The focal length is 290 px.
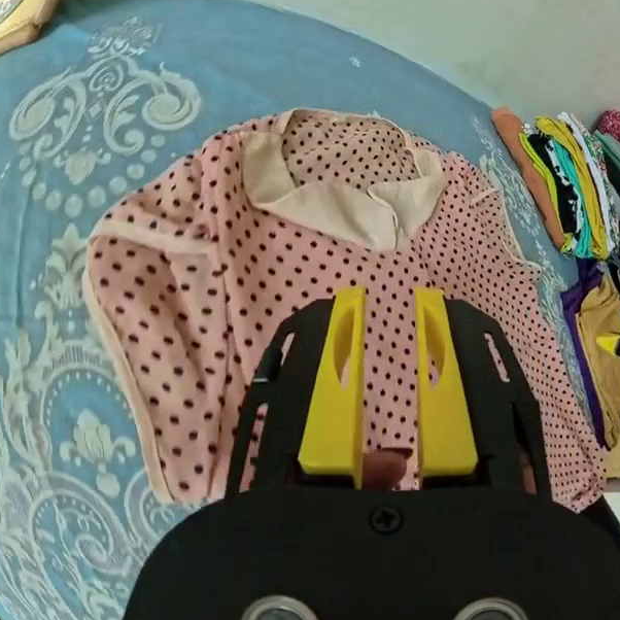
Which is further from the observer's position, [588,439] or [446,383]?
[588,439]

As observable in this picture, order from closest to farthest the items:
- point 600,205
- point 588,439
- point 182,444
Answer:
point 182,444
point 588,439
point 600,205

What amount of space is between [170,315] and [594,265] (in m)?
0.918

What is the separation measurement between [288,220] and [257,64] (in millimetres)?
251

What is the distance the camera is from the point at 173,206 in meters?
0.209

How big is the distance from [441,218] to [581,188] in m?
0.461

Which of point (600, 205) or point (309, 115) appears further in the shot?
point (600, 205)

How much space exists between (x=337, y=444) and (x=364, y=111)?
1.432 feet

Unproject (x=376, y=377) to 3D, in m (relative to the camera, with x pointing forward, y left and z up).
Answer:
(0.255, -0.059, -0.062)

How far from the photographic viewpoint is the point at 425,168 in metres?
0.359

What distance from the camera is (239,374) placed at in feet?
0.705

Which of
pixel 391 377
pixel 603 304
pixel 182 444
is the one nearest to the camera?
pixel 182 444

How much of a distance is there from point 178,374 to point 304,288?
0.123 metres

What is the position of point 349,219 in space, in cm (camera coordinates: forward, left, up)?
(28.5, -3.8, 9.2)

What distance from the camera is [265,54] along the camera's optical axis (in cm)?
31.4

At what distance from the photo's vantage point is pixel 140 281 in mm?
194

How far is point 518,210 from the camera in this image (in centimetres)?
48.7

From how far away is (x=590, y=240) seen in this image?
0.434m

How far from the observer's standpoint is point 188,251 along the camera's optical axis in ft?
0.674

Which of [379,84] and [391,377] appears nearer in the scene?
[391,377]

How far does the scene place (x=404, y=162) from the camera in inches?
13.81

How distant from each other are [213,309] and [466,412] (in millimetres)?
185

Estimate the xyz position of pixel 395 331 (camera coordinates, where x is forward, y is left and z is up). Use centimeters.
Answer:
(28.0, -8.5, -2.1)
